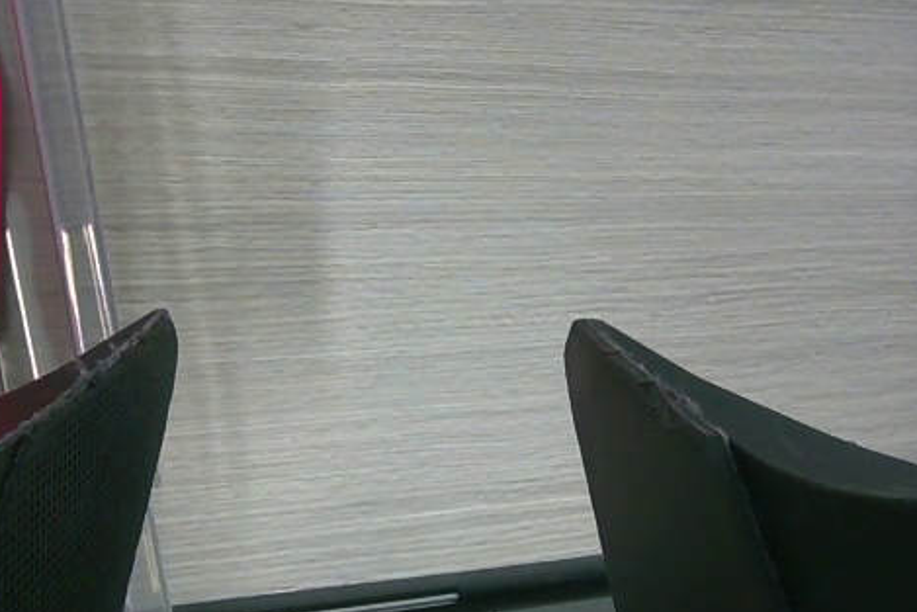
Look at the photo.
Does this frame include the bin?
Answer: Yes.
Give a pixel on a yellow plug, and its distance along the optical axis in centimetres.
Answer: Not in view.
